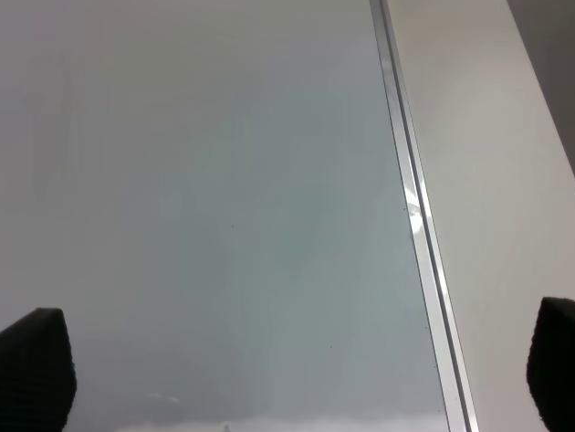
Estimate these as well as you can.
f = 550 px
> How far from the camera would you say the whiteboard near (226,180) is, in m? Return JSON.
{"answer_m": 0.427}
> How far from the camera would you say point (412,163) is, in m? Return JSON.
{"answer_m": 0.447}
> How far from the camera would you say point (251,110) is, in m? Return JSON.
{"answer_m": 0.473}
